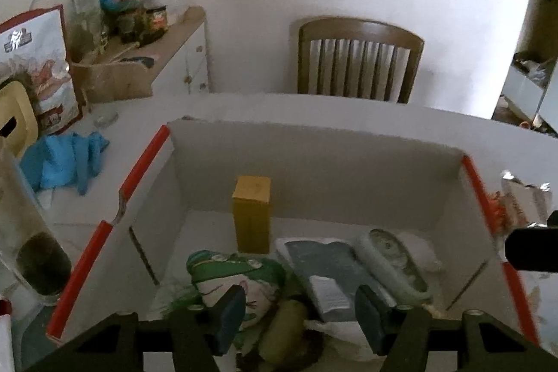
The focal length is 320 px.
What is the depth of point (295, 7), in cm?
94.5
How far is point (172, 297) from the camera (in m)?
0.26
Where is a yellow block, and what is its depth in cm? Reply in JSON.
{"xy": [250, 197], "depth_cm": 25.1}
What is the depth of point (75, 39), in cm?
52.6
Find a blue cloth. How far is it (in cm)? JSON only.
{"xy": [59, 160], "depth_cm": 33.3}
